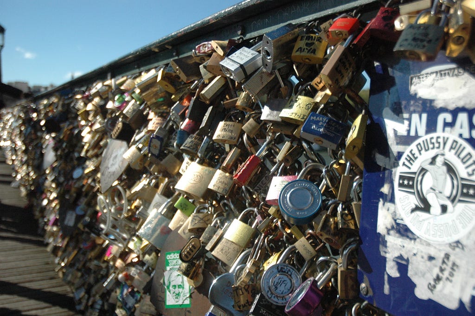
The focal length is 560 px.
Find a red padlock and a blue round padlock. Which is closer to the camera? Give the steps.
Red padlock: at (252, 164), depth ≈ 87.9 cm
Blue round padlock: at (299, 201), depth ≈ 75.5 cm
Comparison: 75.5 < 87.9
Closer: blue round padlock
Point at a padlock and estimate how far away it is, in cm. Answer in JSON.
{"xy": [280, 280], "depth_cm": 77.1}
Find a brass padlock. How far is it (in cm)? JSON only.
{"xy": [348, 274], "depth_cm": 70.8}
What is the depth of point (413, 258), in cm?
65.1
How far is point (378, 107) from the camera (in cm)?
70.6
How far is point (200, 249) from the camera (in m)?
0.920
